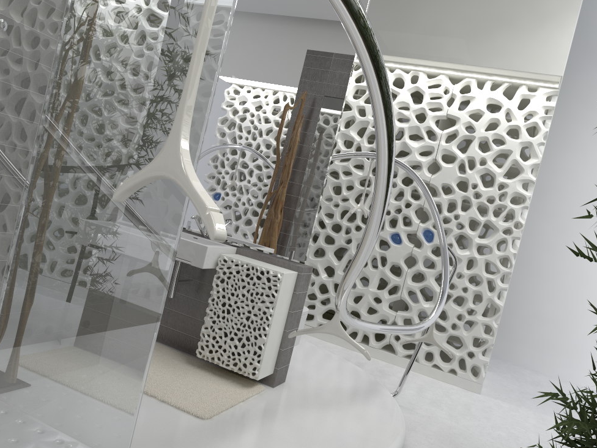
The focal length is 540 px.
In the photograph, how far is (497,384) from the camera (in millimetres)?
6032

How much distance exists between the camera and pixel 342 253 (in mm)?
7262

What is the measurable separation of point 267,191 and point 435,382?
2.87 metres

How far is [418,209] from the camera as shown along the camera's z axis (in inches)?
237

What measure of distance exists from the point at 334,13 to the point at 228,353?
2.45 m

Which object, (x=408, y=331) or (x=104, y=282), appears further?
(x=408, y=331)

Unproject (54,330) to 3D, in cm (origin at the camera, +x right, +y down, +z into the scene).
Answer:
(-79, 34, 175)

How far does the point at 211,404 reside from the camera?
3.11m

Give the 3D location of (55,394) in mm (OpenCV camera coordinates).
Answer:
(-816, 573, 1825)

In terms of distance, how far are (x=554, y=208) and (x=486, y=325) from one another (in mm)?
2582

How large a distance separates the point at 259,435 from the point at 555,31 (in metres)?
4.39

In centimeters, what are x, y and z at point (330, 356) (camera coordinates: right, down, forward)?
(28, 119, 487)

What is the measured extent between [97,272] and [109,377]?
18.1 inches

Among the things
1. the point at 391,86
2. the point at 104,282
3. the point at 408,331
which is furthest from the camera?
the point at 391,86

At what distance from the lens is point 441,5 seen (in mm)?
5387

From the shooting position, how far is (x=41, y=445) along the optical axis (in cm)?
182

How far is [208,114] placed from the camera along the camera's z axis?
7.35ft

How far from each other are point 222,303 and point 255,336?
0.32 metres

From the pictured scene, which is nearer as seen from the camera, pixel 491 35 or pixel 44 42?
pixel 44 42

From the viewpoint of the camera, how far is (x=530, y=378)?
674 cm

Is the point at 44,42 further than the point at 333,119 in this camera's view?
No

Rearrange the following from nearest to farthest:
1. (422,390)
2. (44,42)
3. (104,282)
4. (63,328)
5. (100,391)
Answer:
(44,42) → (63,328) → (104,282) → (100,391) → (422,390)

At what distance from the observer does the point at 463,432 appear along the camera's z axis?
13.8 ft
